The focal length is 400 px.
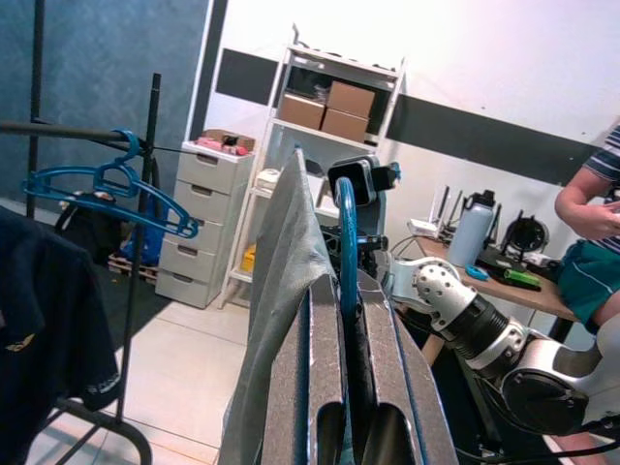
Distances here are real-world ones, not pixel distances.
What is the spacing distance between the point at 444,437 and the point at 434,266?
14.31 inches

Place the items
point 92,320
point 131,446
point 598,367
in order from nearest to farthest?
point 598,367 → point 92,320 → point 131,446

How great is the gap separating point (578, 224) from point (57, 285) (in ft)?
3.87

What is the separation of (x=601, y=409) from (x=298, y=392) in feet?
1.19

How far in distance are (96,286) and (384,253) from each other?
0.49 metres

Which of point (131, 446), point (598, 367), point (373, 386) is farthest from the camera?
point (131, 446)

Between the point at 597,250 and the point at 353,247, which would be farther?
the point at 597,250

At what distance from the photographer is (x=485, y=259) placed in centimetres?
113.7

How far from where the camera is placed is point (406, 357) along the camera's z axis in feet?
0.24

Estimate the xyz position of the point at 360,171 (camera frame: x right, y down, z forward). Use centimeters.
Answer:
(4.3, -5.0, 35.5)

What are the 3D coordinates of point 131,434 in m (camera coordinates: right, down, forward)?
(-0.430, 0.492, 0.935)

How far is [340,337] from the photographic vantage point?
2.94 inches

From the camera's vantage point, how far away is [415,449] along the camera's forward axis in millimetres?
62

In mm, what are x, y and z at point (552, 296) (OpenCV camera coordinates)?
(649, 188, 1065)

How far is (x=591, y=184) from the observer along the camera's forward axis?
105.9 centimetres

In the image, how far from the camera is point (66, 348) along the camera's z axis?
638 millimetres

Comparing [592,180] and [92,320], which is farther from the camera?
[592,180]

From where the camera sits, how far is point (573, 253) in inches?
43.82

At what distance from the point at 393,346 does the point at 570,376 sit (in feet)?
1.12

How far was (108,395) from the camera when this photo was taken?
70.8cm

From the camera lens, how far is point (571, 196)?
1.08 metres

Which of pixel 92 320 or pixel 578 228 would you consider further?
pixel 578 228

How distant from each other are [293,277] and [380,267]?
0.892ft
